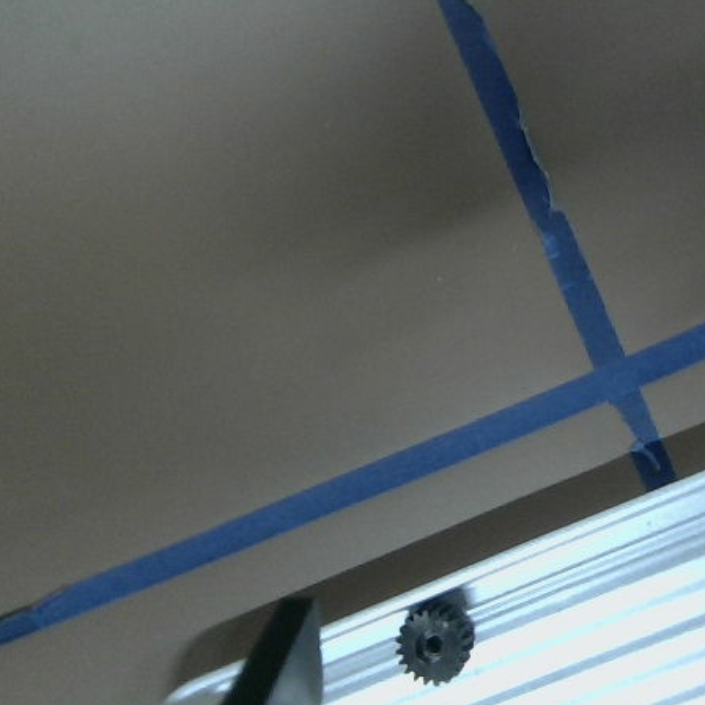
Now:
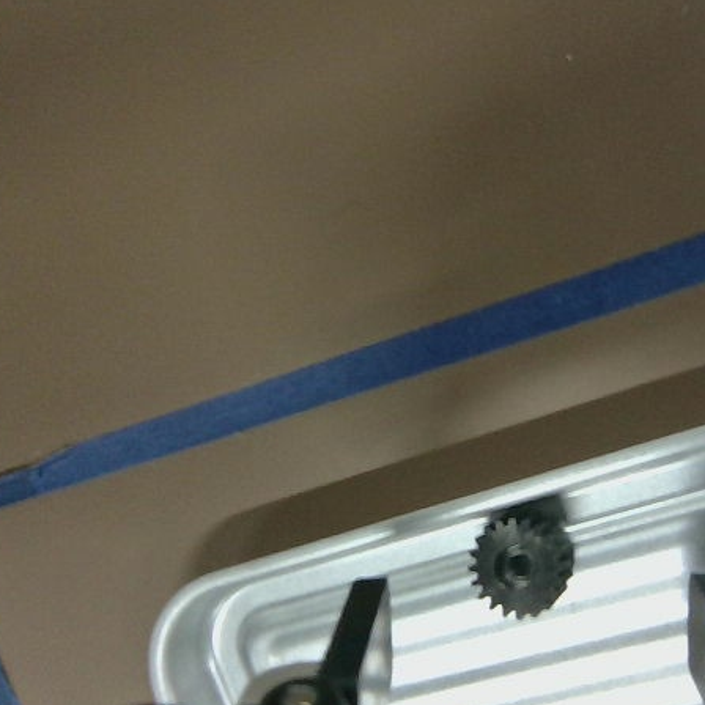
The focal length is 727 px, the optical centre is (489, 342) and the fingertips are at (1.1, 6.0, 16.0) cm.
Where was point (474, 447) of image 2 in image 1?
[392, 559]
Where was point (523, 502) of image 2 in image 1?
[433, 597]
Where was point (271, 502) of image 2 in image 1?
[238, 616]
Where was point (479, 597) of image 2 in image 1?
[405, 673]
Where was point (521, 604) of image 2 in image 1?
[436, 674]
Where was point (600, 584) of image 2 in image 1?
[494, 651]
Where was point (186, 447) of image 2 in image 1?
[165, 579]
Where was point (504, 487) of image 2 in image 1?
[419, 587]
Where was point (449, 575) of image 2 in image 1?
[381, 658]
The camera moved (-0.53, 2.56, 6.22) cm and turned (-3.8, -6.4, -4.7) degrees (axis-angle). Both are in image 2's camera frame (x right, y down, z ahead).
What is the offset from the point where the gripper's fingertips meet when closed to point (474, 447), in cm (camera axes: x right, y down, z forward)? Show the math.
In image 1: (392, 559)
Lens distortion: small
Without the rotation = (392, 559) rotated by (3.8, 6.4, 4.7) degrees = (460, 501)
Shift in y = 501 - 447 = 54 px
Pixels from centre = 501 - 342 = 159 px
Depth = (focal length · move down - pixels from centre · move ahead) / shift = (727 · 2.56 - 159 · 6.22) / 54 = (1861.12 - 988.98) / 54 = 872.14 / 54 = 16.2 cm
Right of the camera = (x - centre x) · depth / focal length = (474 - 489) · 16.2 / 727 = -0.3 cm
Down from the camera = (y - centre y) · depth / focal length = (447 - 342) · 16.2 / 727 = 2.3 cm
From the fingertips = (right, down, depth) - fingertips = (-0.3, 2.3, 16.2) - (1.1, 6.0, 16.0) = (-1.4, -3.7, 0.2) cm
Is that point where the fingertips would close? no
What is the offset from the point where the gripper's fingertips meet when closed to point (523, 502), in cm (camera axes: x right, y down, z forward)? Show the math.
In image 1: (433, 597)
Lens distortion: small
Without the rotation = (433, 597) rotated by (3.8, 6.4, 4.7) degrees = (496, 541)
Shift in y = 541 - 502 = 39 px
Pixels from centre = 541 - 342 = 199 px
Depth = (focal length · move down - pixels from centre · move ahead) / shift = (727 · 2.56 - 199 · 6.22) / 39 = (1861.12 - 1237.78) / 39 = 623.34 / 39 = 16.0 cm
Right of the camera = (x - centre x) · depth / focal length = (523 - 489) · 16.0 / 727 = 0.7 cm
Down from the camera = (y - centre y) · depth / focal length = (502 - 342) · 16.0 / 727 = 3.5 cm
From the fingertips = (right, down, depth) - fingertips = (0.7, 3.5, 16.0) - (1.1, 6.0, 16.0) = (-0.4, -2.5, 0.0) cm
Is that point where the fingertips would close? no
